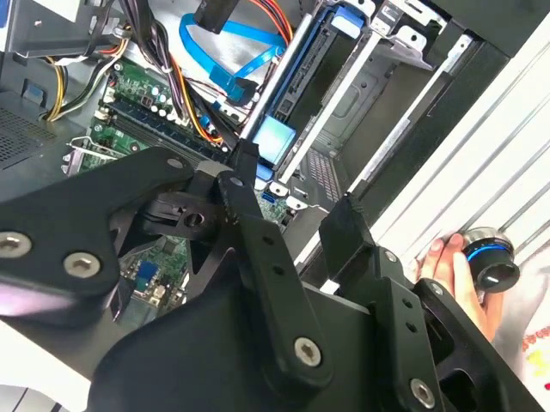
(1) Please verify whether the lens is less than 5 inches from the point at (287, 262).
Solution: Yes.
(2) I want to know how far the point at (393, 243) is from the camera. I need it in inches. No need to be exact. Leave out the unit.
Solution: 17
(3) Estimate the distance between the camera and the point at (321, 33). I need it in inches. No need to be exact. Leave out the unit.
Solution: 8
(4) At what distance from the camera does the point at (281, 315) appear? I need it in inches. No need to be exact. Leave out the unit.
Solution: 3
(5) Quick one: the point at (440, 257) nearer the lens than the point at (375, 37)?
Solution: No.
